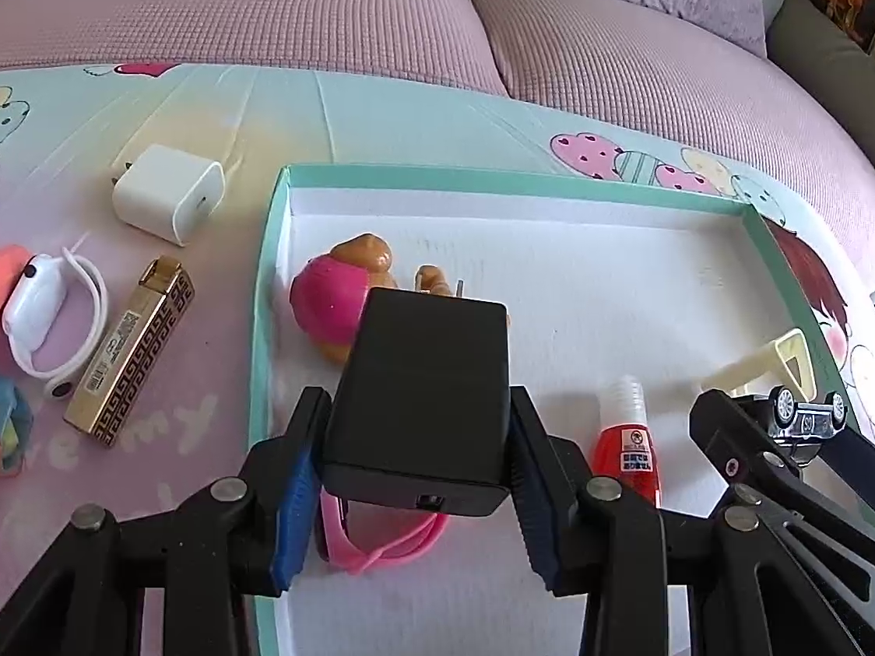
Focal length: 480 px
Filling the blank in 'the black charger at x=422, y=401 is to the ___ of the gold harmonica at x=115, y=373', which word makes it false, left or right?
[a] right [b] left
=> [b]
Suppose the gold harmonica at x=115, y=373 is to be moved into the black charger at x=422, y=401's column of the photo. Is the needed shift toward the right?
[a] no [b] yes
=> [b]
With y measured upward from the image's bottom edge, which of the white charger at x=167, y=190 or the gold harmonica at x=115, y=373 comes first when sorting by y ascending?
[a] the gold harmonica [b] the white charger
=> [a]
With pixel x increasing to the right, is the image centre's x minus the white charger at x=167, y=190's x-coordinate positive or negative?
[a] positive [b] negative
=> [a]
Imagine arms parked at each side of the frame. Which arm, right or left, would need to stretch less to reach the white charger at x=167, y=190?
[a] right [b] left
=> [b]
